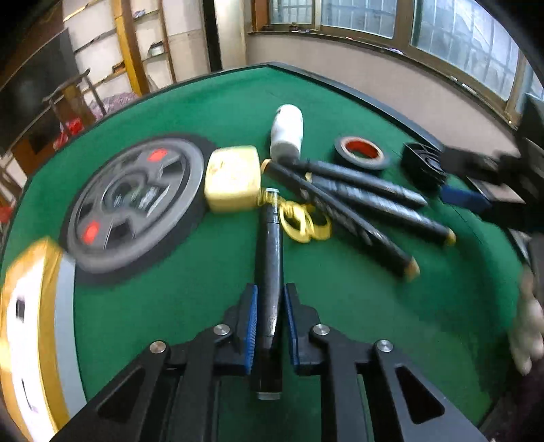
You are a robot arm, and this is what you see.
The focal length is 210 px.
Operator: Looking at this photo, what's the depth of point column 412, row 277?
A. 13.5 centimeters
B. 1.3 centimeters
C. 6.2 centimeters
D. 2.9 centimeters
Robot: A
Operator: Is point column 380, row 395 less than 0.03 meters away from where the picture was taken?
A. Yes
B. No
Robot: B
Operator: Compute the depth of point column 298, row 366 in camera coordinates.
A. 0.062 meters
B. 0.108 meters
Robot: A
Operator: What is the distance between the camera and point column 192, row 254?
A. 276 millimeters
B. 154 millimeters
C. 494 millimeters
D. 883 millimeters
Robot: B
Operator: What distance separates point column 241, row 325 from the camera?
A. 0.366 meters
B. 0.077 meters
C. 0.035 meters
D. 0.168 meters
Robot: B
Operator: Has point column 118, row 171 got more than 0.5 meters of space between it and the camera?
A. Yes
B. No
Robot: B
